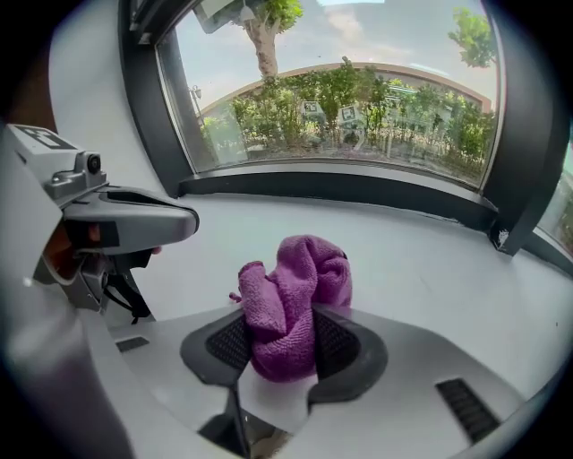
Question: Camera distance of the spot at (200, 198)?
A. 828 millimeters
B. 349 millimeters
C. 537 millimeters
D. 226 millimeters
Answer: B. 349 millimeters

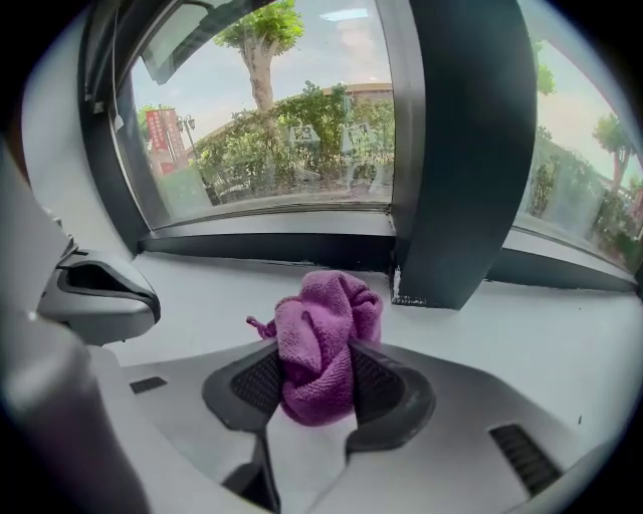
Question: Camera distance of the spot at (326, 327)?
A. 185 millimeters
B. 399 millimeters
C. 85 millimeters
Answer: C. 85 millimeters

